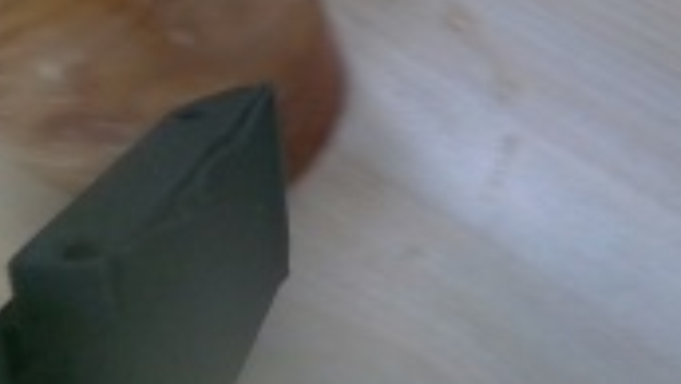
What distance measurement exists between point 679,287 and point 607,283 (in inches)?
0.44

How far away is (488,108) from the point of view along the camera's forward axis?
0.500ft

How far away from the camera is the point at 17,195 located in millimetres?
171

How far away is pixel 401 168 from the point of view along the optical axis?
6.01 inches

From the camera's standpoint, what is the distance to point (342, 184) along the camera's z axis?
15.5 cm

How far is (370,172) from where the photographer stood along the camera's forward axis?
154 millimetres

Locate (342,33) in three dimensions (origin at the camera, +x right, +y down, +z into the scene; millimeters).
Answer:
(1, -31, 167)

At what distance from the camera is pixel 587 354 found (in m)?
0.131

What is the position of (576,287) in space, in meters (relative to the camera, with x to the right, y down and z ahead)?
(0.038, 0.015, 0.136)

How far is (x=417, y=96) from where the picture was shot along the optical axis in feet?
0.517

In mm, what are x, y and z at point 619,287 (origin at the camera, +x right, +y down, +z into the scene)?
(44, 15, 134)

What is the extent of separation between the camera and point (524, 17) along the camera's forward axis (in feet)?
0.520

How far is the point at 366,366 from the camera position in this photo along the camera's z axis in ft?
0.461

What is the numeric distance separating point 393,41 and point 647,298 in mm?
68
